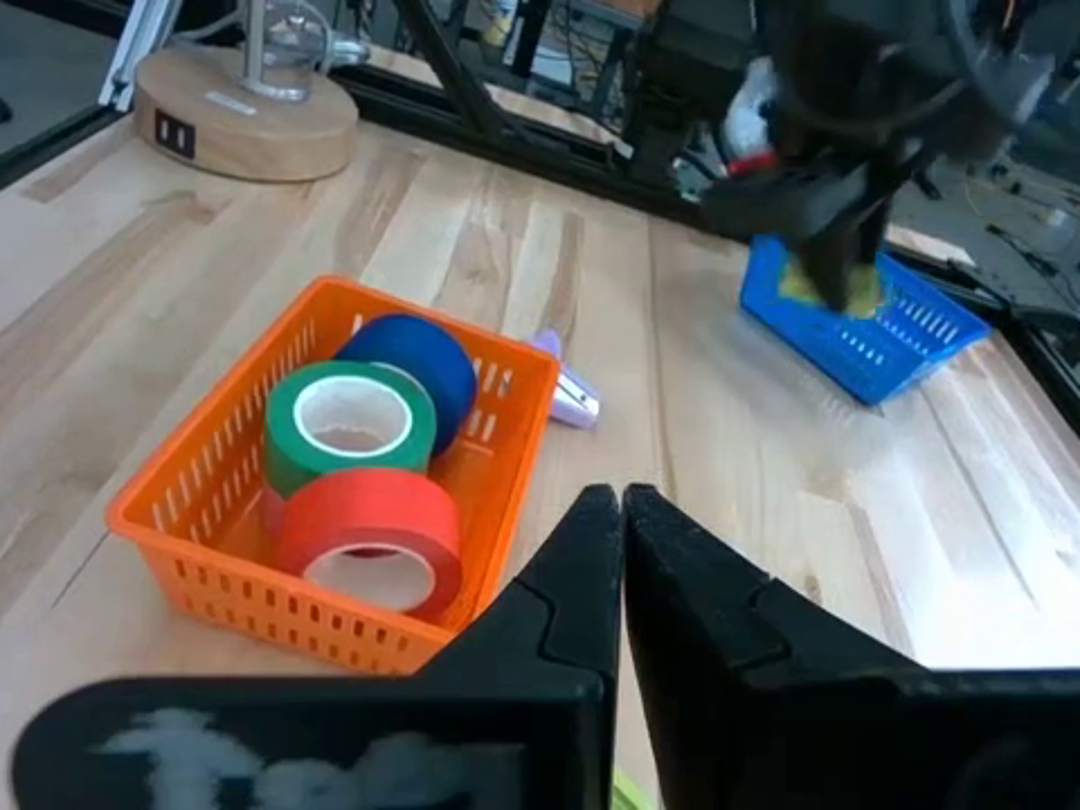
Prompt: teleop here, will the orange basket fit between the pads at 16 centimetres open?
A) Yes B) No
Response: A) Yes

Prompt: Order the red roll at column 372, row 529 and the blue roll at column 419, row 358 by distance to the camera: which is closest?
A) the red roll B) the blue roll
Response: A) the red roll

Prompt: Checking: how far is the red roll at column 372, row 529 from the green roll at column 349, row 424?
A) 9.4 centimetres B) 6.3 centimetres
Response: B) 6.3 centimetres

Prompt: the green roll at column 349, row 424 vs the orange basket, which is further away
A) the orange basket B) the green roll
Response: B) the green roll

